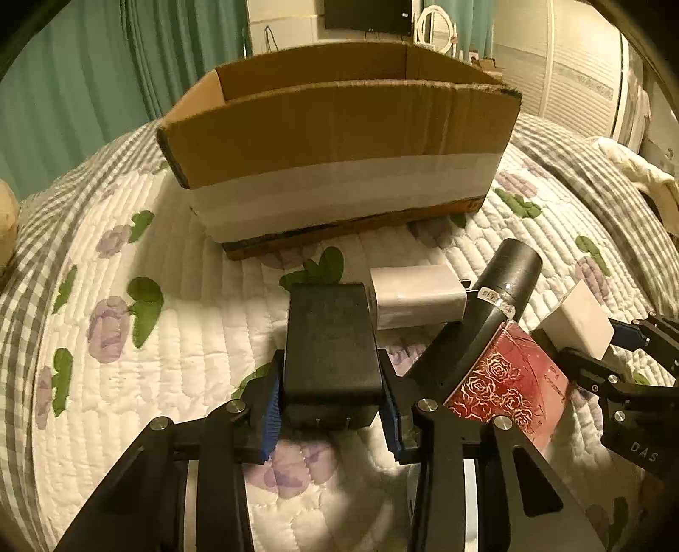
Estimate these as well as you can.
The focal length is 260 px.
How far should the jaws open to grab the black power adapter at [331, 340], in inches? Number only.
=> 1.4
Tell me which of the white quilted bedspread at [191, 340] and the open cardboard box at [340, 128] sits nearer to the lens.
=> open cardboard box
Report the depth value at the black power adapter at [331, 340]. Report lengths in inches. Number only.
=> 4.1
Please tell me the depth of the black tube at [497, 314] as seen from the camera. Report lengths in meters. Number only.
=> 0.132
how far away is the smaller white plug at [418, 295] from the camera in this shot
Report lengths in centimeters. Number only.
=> 13.3
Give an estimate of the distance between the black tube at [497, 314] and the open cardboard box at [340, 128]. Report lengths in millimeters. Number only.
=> 135
